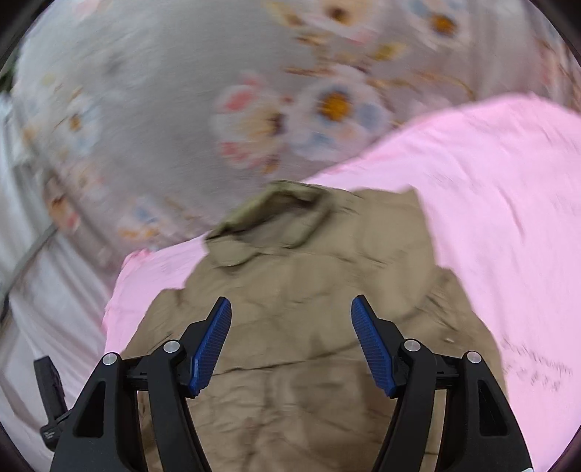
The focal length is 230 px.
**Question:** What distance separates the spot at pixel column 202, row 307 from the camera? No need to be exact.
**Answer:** 0.37 meters.

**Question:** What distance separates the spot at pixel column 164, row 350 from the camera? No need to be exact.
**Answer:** 0.07 meters.

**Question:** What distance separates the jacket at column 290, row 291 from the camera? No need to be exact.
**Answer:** 0.30 meters.

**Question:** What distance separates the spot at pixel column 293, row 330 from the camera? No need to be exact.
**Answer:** 0.25 meters.

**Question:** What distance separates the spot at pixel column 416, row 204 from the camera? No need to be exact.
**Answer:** 0.27 meters.

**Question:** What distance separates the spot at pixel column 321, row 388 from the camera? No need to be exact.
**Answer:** 0.17 meters.

